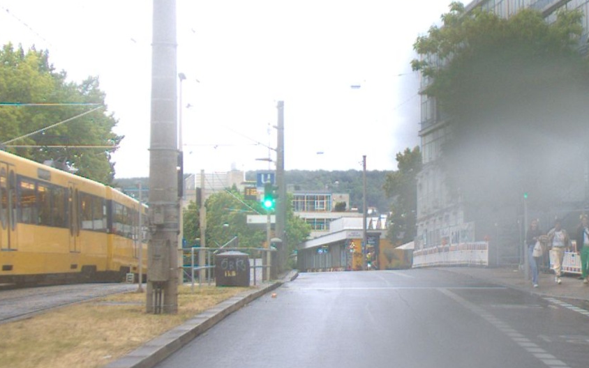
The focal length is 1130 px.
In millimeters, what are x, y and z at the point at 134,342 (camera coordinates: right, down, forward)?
(-1804, 1723, 12996)

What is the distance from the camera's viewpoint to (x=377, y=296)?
25.0 m

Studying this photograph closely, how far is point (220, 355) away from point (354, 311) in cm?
732

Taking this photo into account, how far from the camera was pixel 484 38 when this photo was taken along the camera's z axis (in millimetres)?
47280

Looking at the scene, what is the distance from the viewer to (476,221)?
50782 millimetres

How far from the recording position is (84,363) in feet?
37.3

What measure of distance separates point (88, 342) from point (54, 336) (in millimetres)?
1078

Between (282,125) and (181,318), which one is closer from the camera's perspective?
(181,318)

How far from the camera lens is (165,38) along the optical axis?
17912mm

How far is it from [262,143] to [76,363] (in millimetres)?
34484

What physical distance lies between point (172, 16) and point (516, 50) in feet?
103

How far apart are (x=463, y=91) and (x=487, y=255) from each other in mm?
7645

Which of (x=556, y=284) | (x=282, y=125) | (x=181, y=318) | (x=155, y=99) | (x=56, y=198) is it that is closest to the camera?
(x=181, y=318)

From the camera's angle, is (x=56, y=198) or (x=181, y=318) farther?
(x=56, y=198)

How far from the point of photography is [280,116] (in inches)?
1794

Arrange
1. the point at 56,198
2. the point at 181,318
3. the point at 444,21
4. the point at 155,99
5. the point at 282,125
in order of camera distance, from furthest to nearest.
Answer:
the point at 444,21, the point at 282,125, the point at 56,198, the point at 155,99, the point at 181,318

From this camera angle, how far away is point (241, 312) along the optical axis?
19533 millimetres

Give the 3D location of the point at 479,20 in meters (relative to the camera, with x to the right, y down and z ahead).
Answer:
(7.71, -6.52, 46.82)

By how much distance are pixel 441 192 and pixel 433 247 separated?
3.77m

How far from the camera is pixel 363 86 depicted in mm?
62855

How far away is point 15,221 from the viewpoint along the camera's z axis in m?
29.6

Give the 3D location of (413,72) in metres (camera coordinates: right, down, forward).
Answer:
(5.34, -4.77, 50.31)
